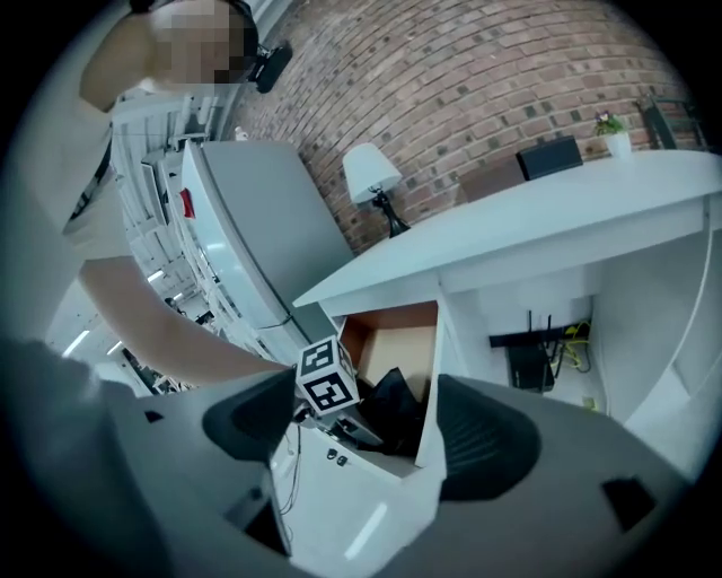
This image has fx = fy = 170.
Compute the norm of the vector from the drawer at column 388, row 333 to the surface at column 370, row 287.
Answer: Measured point to point, the drawer at column 388, row 333 and the surface at column 370, row 287 are 22.0 centimeters apart.
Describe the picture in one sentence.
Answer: A fisheye view past two gripper fingers shows a person reaching toward an open drawer in a white desk, with a lamp and a small potted plant on top, a large grey appliance beside it and a brick-patterned wall behind.
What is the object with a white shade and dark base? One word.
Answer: Lamp
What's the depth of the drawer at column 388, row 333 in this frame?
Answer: The camera is separated from the drawer at column 388, row 333 by 48.8 centimeters.
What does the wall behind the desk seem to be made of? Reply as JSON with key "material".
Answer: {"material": "brick"}
